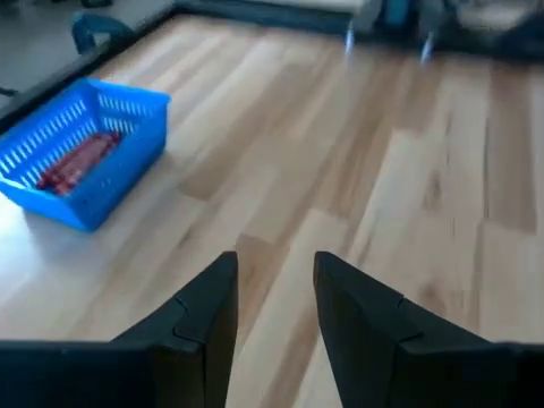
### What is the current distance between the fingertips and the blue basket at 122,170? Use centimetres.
It's 25 cm.

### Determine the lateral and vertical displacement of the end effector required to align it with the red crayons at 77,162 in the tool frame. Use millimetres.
Shift 180 mm to the left and 28 mm down.

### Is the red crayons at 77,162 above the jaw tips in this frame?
Yes.

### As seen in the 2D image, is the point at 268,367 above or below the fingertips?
The point at 268,367 appears below the fingertips in the 2D image.

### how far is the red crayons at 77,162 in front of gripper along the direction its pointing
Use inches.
Roughly 10 in.

